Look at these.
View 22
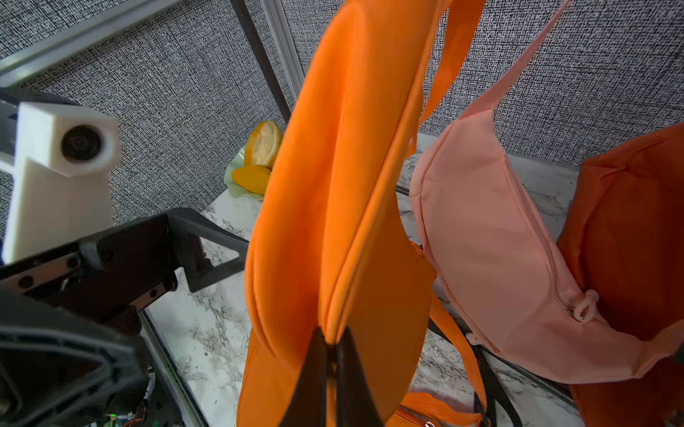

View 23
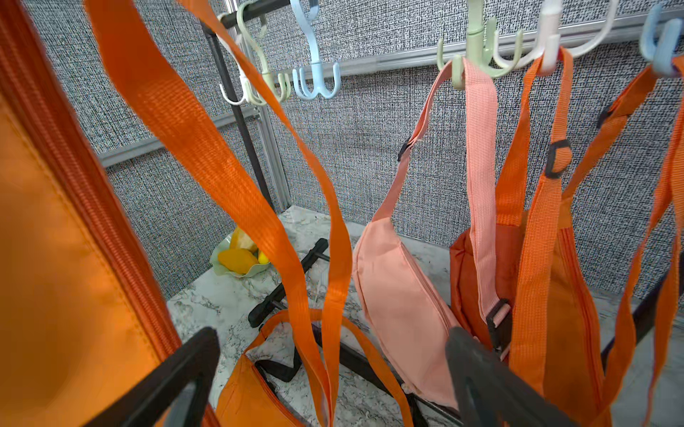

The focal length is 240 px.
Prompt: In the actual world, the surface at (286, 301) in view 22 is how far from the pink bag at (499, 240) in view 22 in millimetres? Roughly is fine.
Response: It's about 269 mm.

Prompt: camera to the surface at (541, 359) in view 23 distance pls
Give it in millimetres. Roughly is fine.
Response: It's 261 mm away.

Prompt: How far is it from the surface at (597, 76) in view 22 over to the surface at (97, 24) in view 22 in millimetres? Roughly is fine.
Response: Just about 872 mm.

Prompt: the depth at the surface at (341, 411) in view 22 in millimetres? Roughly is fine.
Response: Estimated at 56 mm.

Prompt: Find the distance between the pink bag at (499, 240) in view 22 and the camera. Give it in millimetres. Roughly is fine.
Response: Approximately 264 mm.

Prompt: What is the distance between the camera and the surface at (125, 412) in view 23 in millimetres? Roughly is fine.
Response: Estimated at 54 mm.

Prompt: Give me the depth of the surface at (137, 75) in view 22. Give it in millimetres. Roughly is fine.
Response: It's 517 mm away.

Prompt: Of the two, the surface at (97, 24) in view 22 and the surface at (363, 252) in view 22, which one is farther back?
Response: The surface at (97, 24) in view 22 is deeper.

